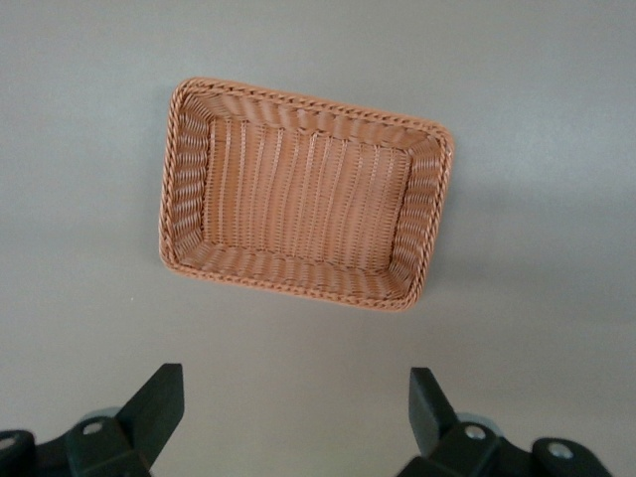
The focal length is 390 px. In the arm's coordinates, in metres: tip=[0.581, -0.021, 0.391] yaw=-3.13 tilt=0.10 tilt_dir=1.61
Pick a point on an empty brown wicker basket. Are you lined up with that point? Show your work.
Empty brown wicker basket: pixel (309, 100)
Spot straight below the gripper: (313, 234)
Offset right in the picture ≈ 0.001 m
Offset up in the picture ≈ 0.171 m
Picture right, in the arm's axes = (cos(yaw), sin(yaw)) = (cos(-3.13), sin(-3.13)) = (-1.000, -0.012)
Picture up, in the arm's axes = (-sin(yaw), cos(yaw)) = (0.012, -1.000)
Move = offset right * picture right + offset up * picture up = 0.001 * (-1.000, -0.012) + 0.171 * (0.012, -1.000) = (0.001, -0.171) m
Goal = tip + move = (0.581, -0.021) + (0.001, -0.171) = (0.582, -0.192) m
Length of the move = sqrt(0.001^2 + (-0.171)^2) = 0.171 m
Lined up (within 0.02 m)? 0.171 >= 0.02, so no
